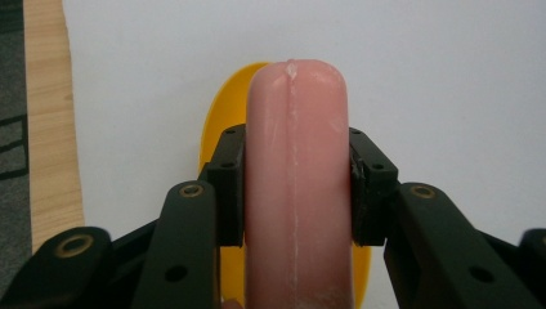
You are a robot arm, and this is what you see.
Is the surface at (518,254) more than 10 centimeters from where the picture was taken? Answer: Nope
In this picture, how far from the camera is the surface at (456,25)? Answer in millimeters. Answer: 228
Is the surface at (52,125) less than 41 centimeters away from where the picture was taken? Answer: Yep
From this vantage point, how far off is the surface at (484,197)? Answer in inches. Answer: 7.2
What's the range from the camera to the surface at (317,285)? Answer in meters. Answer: 0.072
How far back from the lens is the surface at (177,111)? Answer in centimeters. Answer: 18.9
